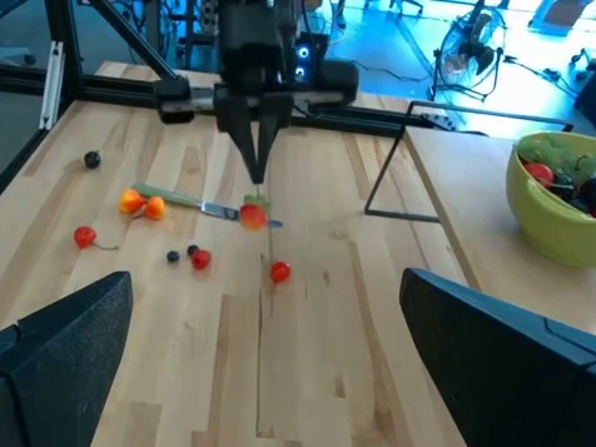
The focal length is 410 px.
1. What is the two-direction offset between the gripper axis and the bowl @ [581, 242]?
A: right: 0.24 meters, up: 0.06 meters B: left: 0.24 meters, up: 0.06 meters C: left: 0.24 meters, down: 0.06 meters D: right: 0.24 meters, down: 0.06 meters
D
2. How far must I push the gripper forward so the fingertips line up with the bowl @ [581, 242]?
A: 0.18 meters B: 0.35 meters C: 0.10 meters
A
